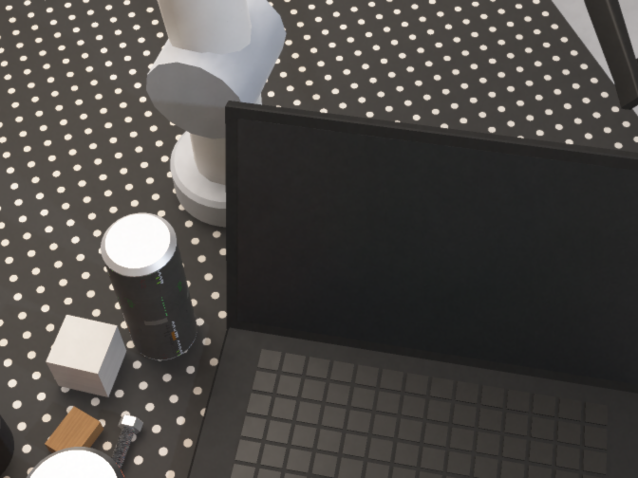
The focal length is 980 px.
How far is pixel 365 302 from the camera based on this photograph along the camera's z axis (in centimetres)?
73.6

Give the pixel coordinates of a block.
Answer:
(86, 356)

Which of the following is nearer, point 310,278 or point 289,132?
point 289,132

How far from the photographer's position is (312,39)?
3.181ft

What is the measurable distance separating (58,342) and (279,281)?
17.4 centimetres

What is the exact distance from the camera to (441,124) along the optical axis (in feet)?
2.974

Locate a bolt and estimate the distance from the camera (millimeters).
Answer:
(125,437), 726 millimeters

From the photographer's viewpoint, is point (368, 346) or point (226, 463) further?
point (368, 346)

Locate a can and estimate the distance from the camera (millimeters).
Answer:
(150, 284), 678 millimeters

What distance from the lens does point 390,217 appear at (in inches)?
27.08

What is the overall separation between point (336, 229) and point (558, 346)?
187mm

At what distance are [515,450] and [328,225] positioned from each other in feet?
0.696

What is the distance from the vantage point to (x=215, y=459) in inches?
28.19

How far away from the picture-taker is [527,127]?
90.3 centimetres

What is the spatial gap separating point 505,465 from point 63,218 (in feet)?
1.394

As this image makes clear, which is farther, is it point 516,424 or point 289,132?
point 516,424

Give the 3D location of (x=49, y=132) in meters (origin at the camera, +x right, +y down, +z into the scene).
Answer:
(-0.250, -0.099, 0.907)

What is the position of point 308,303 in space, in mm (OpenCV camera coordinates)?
(-8, 49, 747)

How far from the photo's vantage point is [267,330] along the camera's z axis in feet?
2.531

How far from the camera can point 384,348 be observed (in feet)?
2.496
